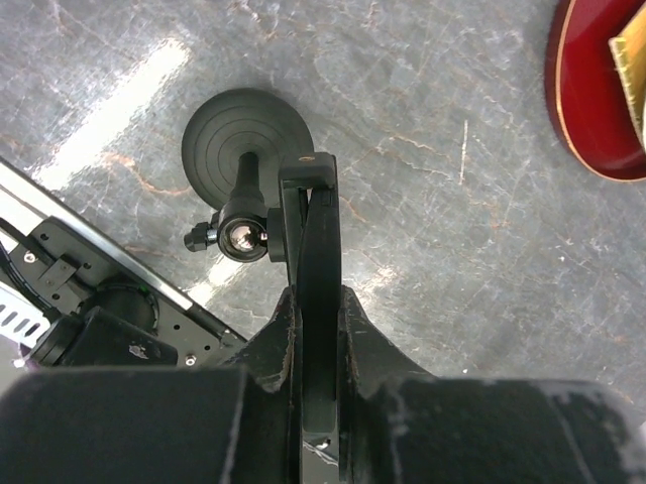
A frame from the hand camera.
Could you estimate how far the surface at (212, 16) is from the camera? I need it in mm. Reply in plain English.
Seen from the camera, the surface at (212, 16) lies at a depth of 317 mm.

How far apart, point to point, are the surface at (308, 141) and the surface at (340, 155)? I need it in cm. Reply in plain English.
The vector from the surface at (308, 141) to the surface at (340, 155) has a length of 6.3 cm.

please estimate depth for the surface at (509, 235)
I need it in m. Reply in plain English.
The range from the camera to the surface at (509, 235) is 0.490 m.

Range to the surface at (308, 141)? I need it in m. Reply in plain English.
The estimated depth of the surface at (308, 141) from the camera is 0.334 m.

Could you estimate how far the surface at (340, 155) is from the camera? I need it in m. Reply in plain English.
Relative to the camera, the surface at (340, 155) sits at a depth of 0.390 m.

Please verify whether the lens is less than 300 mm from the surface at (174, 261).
no

